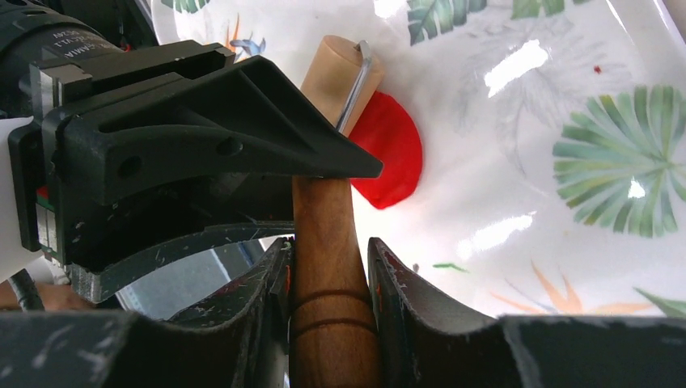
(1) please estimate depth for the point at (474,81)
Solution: Estimated at 188 millimetres.
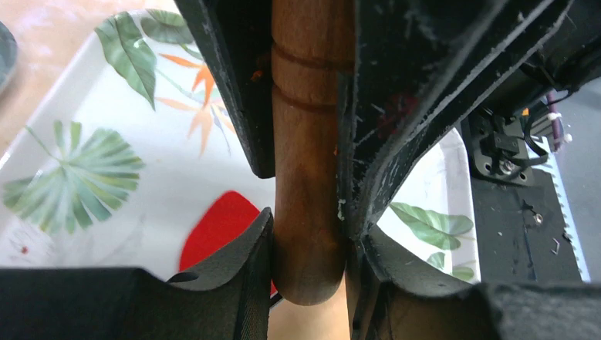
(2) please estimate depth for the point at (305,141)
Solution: Estimated at 87 millimetres.
